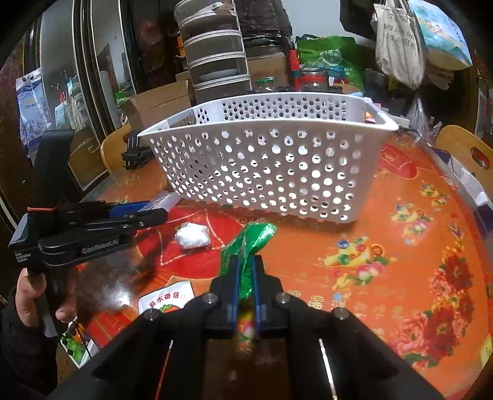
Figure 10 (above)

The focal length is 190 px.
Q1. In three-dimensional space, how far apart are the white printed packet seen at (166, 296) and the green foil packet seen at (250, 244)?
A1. Close to 10.9 cm.

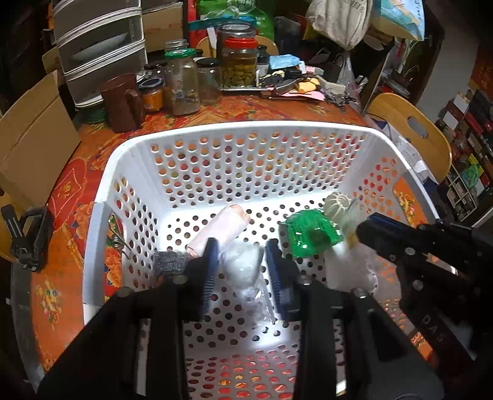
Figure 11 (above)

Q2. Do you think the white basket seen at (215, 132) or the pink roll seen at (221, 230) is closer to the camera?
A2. That would be the white basket.

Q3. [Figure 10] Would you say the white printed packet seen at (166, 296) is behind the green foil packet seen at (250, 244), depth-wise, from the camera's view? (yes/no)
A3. Yes

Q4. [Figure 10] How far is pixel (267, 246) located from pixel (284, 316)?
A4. Around 13.8 cm, point to point.

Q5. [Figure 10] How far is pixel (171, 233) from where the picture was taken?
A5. Looks like 24.4 cm.

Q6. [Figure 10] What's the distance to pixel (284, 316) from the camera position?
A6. 6.5 cm or so.

